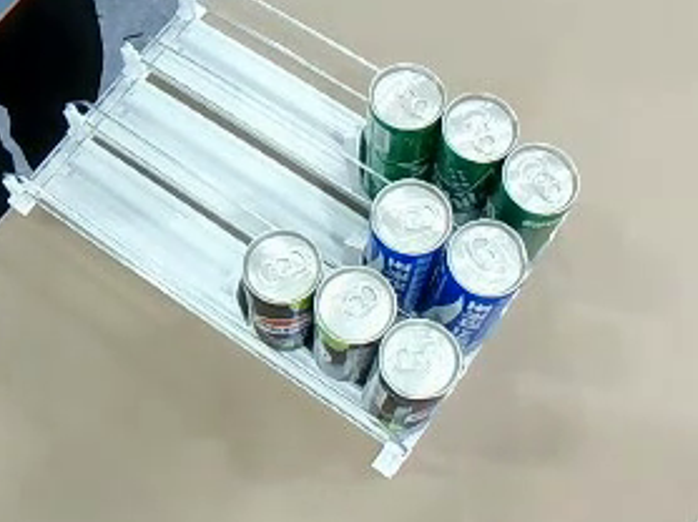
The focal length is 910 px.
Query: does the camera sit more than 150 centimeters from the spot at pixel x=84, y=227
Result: no
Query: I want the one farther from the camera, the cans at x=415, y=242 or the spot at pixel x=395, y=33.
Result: spot at pixel x=395, y=33
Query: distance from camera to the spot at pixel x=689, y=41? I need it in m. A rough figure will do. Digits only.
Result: 0.80
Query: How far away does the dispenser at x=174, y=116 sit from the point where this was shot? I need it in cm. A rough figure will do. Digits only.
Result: 74
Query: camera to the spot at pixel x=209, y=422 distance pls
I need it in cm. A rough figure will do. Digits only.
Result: 66
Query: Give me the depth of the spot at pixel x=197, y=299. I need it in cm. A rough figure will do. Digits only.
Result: 68
